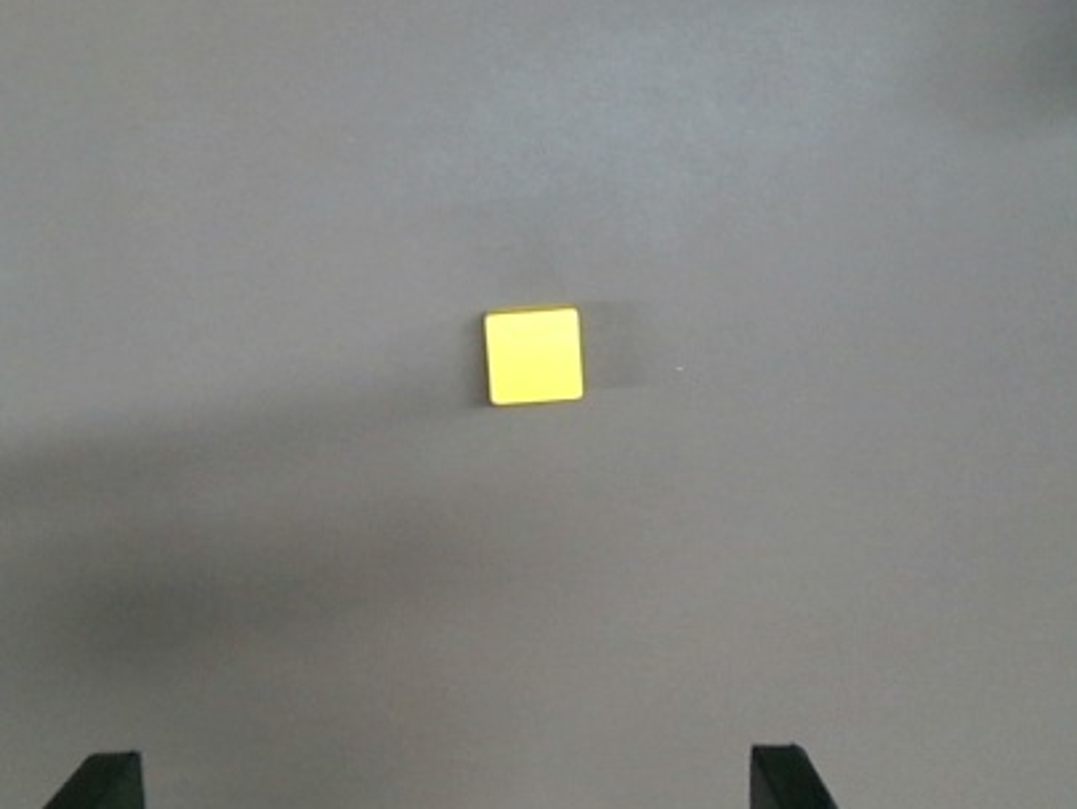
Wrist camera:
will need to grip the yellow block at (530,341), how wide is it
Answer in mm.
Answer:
54
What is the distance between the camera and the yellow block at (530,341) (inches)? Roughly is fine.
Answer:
23
